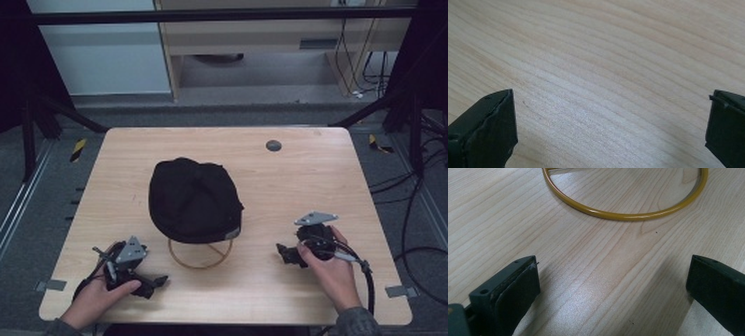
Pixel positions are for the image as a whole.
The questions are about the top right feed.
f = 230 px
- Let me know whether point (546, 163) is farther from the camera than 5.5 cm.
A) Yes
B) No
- A)
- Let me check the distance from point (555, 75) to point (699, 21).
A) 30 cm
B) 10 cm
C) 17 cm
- B)
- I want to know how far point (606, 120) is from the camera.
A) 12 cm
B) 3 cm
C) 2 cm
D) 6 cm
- A)
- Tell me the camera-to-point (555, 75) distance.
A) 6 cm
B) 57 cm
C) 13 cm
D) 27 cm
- C)
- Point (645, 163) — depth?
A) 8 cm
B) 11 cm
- B)
